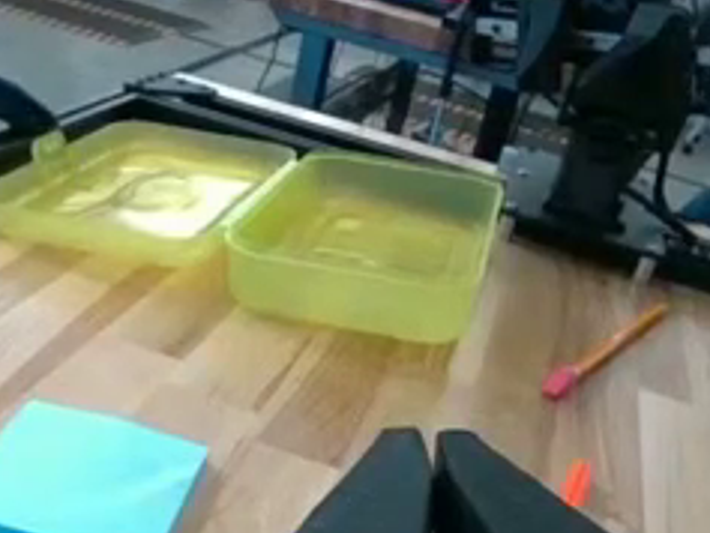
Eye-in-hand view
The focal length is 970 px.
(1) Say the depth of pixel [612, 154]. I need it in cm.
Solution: 71.9 cm.
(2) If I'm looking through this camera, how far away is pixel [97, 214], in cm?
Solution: 58.3 cm.
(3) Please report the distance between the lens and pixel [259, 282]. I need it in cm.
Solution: 51.1 cm.
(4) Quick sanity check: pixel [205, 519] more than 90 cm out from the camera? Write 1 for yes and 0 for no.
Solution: 0
